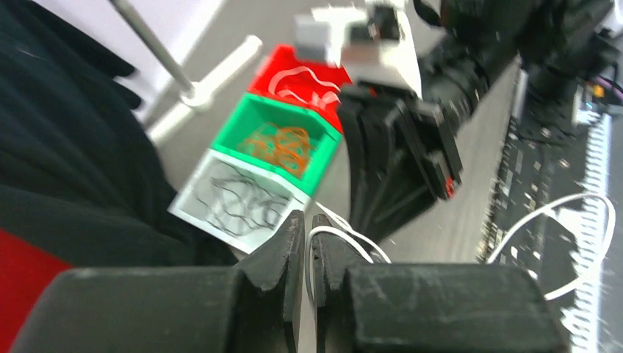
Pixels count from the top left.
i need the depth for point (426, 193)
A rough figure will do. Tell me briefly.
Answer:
From the lens, point (426, 193) is about 24 cm away.
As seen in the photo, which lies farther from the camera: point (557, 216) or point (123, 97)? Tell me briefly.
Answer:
Between point (557, 216) and point (123, 97), the object deeper in the scene is point (123, 97).
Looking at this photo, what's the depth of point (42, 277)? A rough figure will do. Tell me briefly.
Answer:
Looking through the camera, point (42, 277) is about 37 cm away.
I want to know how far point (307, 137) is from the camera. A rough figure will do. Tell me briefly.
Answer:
Point (307, 137) appears at a camera distance of 56 cm.
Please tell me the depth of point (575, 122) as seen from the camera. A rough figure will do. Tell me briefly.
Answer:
The camera is separated from point (575, 122) by 48 cm.
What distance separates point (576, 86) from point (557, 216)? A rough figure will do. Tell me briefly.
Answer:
Measured in 3D, the distance from point (576, 86) to point (557, 216) is 21 cm.
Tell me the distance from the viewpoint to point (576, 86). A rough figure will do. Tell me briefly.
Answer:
Looking through the camera, point (576, 86) is about 48 cm away.
